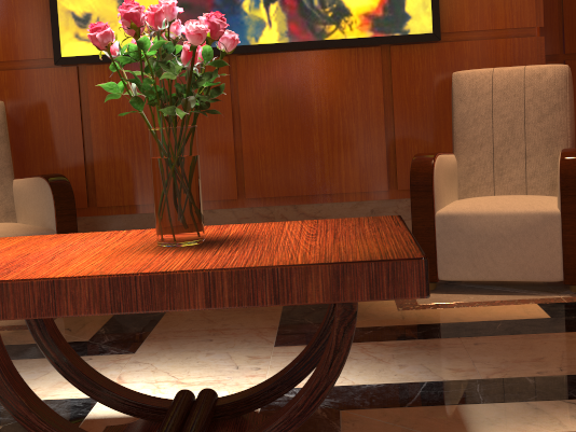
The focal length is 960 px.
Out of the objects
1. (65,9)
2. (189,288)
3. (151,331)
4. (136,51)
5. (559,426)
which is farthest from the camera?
(65,9)

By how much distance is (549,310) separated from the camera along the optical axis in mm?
3709

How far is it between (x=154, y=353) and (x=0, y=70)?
229 cm

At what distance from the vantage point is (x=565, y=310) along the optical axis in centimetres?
369

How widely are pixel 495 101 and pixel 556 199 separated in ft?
1.80

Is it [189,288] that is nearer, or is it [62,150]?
[189,288]

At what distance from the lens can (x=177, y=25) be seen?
7.79 ft

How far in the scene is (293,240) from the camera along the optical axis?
229 cm

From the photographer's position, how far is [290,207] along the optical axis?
5.07 metres

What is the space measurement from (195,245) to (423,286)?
63 centimetres

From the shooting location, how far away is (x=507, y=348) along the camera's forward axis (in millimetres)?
3214

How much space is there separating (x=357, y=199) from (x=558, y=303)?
1.47 m

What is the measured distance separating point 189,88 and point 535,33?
314cm

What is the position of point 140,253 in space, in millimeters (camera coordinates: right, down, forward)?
(-344, 88, 2236)

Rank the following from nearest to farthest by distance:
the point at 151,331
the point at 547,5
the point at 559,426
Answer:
1. the point at 559,426
2. the point at 151,331
3. the point at 547,5

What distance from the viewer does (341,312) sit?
6.91ft

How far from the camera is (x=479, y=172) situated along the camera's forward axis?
4.43m

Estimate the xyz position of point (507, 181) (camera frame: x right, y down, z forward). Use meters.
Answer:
(1.01, -0.16, 4.38)

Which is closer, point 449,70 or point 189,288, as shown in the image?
point 189,288

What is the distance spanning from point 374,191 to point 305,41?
33.8 inches

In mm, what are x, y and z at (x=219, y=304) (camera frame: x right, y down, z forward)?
(-140, 181, 1968)

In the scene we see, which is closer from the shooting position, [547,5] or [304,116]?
[304,116]

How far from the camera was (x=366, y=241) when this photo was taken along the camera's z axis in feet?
7.23
